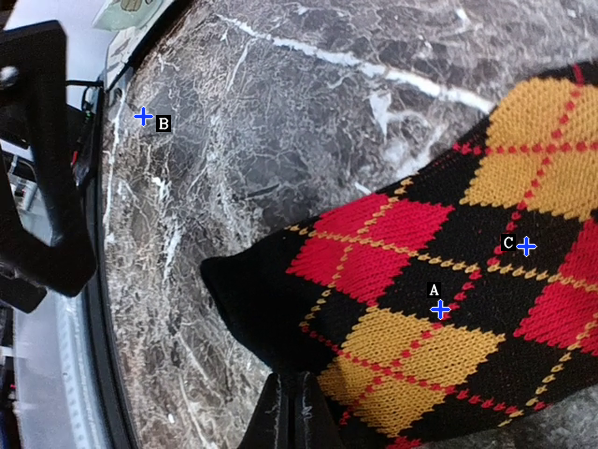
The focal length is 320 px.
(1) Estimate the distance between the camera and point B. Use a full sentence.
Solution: Point B has a depth from the camera of 9.6 inches.
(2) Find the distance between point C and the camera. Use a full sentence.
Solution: Looking through the camera, point C is about 2.6 inches away.
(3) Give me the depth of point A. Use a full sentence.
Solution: Point A has a depth from the camera of 2.9 inches.
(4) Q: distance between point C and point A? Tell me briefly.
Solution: Straight-line distance, point C to point A: 1.1 inches.
